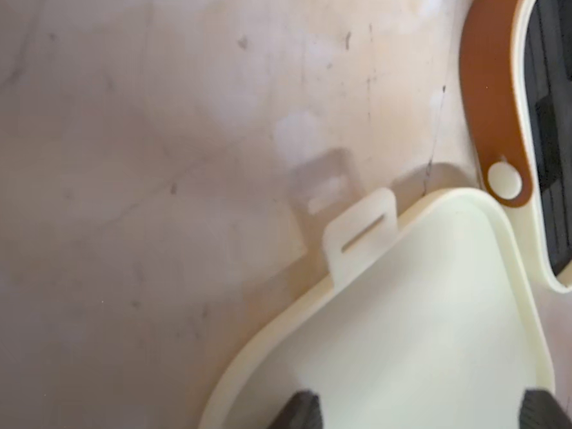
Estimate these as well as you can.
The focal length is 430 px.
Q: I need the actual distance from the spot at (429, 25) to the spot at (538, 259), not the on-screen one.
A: ~8 centimeters
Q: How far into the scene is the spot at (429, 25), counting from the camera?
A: ~11 centimeters
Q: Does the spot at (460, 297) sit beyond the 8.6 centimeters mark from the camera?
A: Yep
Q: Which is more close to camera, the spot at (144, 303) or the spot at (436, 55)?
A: The spot at (144, 303)
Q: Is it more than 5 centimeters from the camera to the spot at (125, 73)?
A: Yep
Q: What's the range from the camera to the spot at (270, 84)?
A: ~9 centimeters
